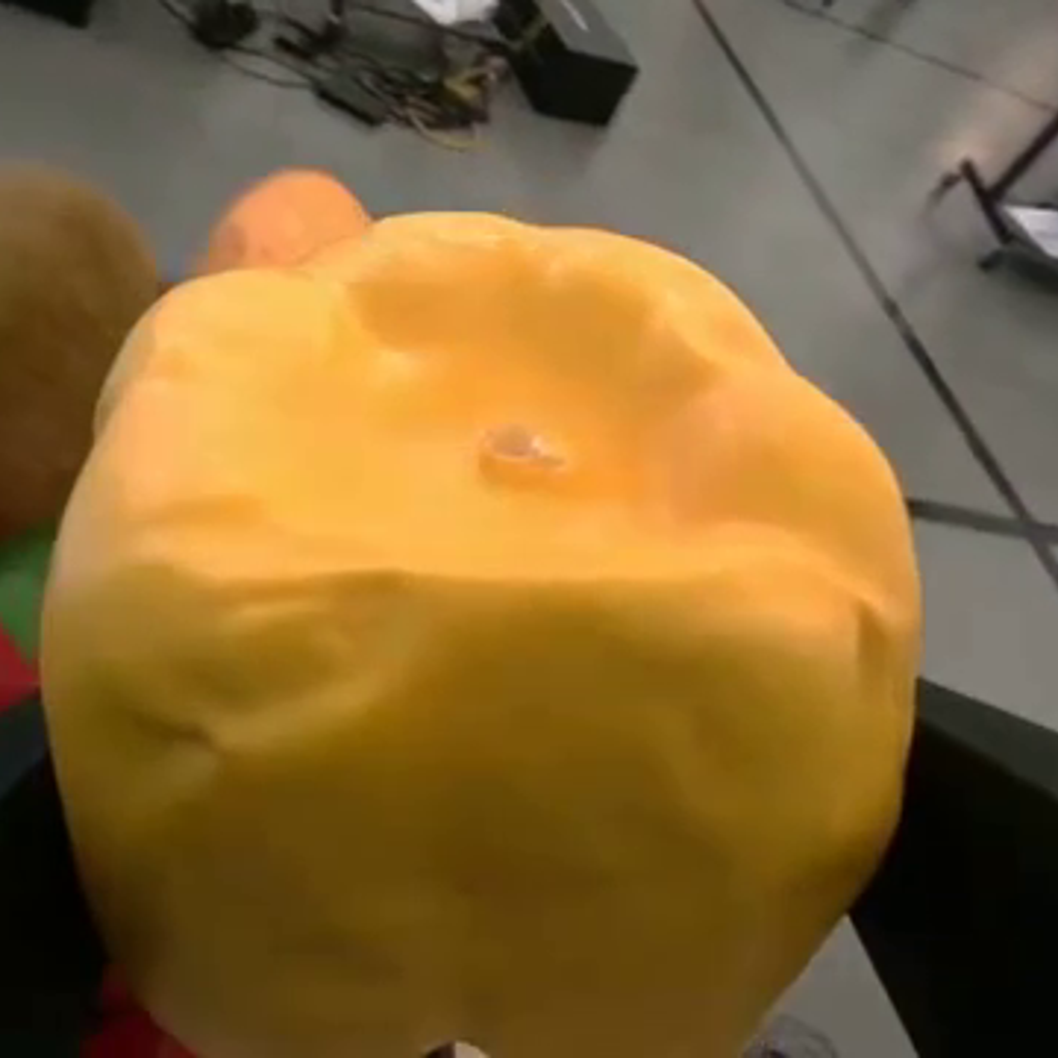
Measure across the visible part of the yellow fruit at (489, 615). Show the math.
Physical size ≈ 6.7 cm
Edge pixels: (45, 615), (921, 615)
Size in pixels = 921 - 45 = 876 px
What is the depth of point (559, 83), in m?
2.907
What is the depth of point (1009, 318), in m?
3.148
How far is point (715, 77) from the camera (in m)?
3.664
